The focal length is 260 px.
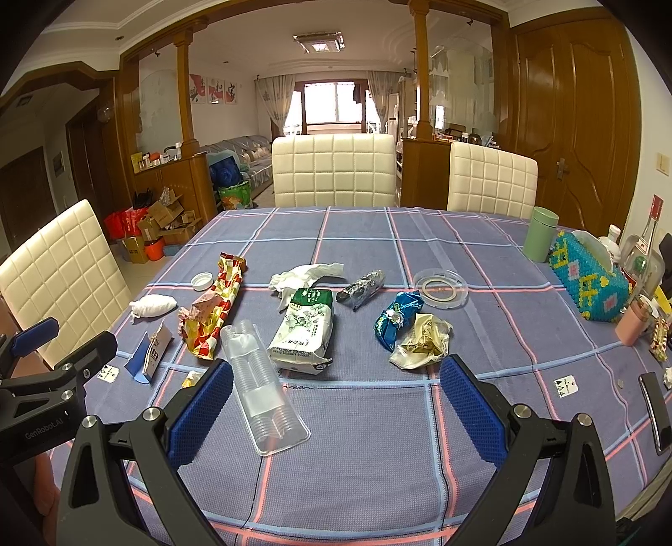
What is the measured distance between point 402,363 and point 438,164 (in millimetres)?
1996

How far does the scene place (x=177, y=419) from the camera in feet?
0.210

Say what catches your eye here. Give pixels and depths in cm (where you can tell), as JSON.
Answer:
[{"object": "white-green bag", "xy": [304, 332], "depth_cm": 27.8}, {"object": "phone", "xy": [657, 407]}, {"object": "clear sleeve", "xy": [263, 391]}, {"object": "green cup", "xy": [541, 235], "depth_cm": 41.9}, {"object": "beaded tissue box", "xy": [589, 282]}]

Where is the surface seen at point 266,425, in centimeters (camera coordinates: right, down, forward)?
(-6.8, 13.5, 21.8)

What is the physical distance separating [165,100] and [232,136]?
8.507 ft

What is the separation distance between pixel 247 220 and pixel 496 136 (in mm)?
2298

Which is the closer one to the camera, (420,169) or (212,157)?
(420,169)

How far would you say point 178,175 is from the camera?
1954 millimetres

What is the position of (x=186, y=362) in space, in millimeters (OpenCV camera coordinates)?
(-188, 97, 277)

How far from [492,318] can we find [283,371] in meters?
0.293

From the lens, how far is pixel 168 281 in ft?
1.393

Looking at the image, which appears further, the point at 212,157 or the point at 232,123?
the point at 232,123

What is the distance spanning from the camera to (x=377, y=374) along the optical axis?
26.8cm

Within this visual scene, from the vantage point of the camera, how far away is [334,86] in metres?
4.622

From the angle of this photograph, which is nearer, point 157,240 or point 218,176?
point 157,240

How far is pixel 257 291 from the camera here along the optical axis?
0.393 metres

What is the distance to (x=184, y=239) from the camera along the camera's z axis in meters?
2.121

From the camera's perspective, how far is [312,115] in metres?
5.061
